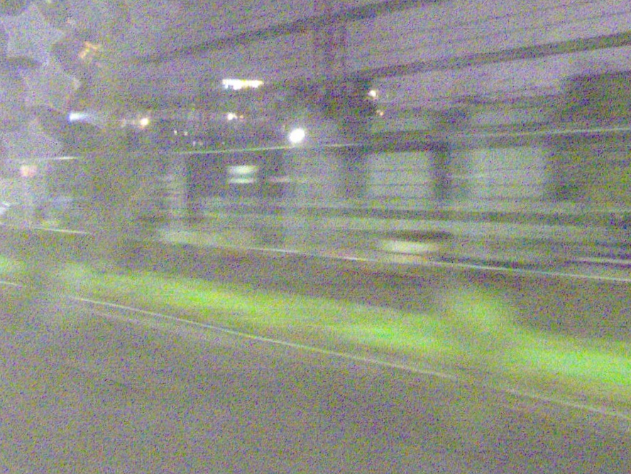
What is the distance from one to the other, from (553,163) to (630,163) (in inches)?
89.3

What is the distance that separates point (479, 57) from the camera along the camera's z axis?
18.9 meters

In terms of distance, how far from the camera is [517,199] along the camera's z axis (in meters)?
19.7

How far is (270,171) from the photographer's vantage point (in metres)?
27.2

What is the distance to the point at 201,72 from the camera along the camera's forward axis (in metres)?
29.3

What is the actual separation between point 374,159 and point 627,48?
29.4 feet

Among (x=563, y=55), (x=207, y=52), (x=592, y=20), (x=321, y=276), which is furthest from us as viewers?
(x=207, y=52)

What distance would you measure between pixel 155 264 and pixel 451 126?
11.4 m

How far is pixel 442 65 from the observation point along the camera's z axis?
780 inches

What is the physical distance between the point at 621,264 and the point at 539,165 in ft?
22.9

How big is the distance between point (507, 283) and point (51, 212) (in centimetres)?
3432

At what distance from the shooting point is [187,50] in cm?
2856

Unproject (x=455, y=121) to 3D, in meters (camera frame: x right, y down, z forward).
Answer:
(4.31, -3.42, 21.20)

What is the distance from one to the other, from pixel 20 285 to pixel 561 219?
1350 centimetres

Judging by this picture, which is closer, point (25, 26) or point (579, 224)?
point (579, 224)

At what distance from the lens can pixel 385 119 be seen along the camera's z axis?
22876mm

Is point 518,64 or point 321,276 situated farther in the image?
point 518,64

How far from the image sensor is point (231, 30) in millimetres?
26284

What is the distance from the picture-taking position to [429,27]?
1983 cm

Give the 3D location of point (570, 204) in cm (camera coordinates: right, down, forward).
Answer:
(681, -85, 1852)

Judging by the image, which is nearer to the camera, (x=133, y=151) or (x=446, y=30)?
(x=446, y=30)

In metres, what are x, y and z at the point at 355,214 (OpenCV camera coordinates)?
(1.29, -0.72, 22.42)

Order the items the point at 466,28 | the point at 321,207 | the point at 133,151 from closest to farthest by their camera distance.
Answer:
the point at 466,28
the point at 321,207
the point at 133,151
